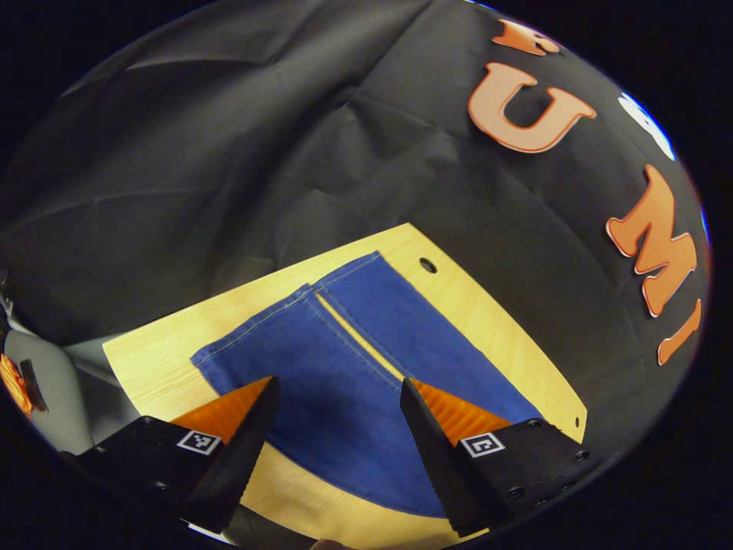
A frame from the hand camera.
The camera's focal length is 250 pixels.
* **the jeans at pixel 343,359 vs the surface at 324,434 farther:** The jeans at pixel 343,359
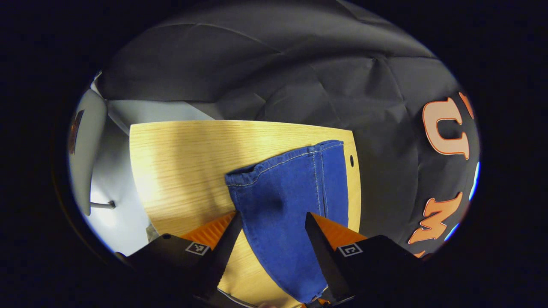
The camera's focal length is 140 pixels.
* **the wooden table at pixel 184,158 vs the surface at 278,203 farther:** The surface at 278,203
